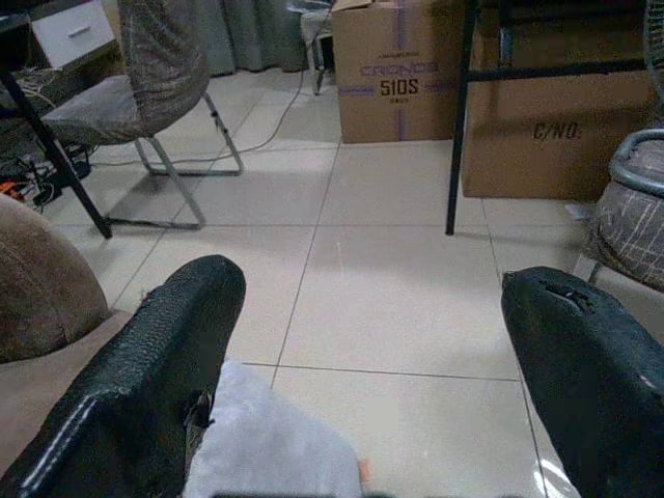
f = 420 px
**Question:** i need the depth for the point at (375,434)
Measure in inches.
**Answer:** 33.7 in from the camera.

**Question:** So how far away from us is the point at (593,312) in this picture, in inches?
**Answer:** Roughly 2.9 in from the viewpoint.

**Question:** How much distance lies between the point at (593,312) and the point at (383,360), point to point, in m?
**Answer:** Roughly 0.946 m.

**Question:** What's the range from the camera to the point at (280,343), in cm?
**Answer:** 105.9 cm or so.

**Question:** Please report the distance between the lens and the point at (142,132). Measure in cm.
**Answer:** Depth: 124.2 cm.

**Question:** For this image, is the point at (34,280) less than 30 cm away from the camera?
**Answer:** no

